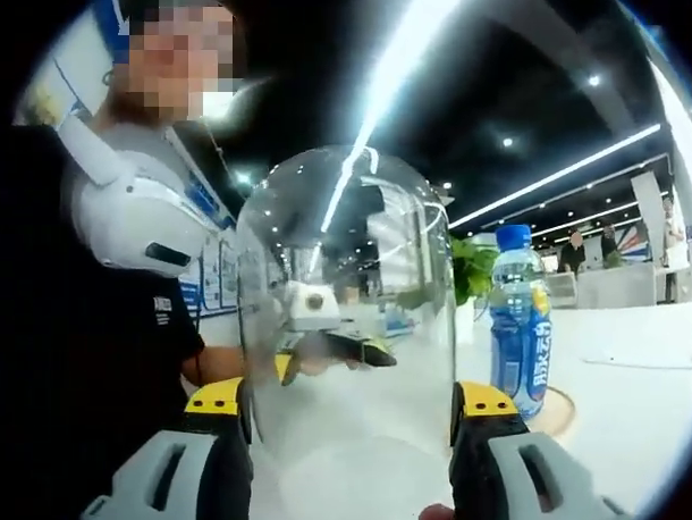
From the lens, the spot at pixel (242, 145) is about 271.6 centimeters away.
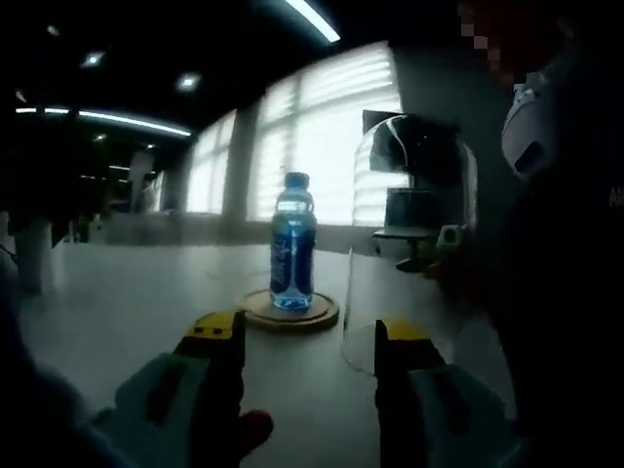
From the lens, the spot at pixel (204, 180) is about 318.1 centimeters away.
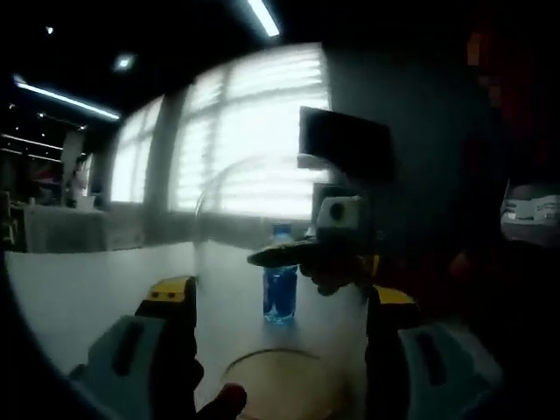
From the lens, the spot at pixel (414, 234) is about 97.0 centimeters away.
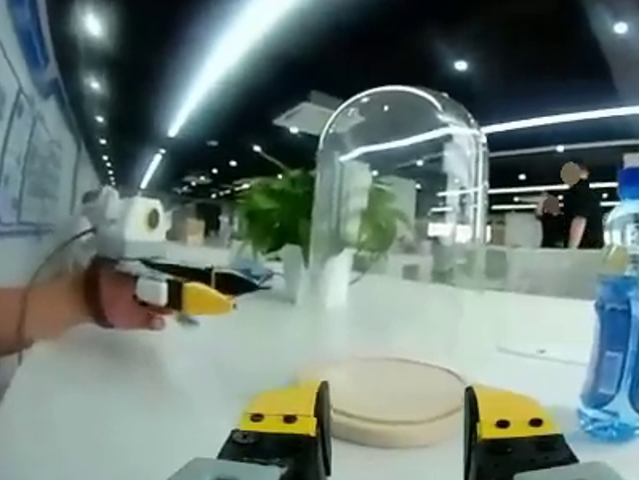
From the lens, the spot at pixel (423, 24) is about 238.7 centimeters away.
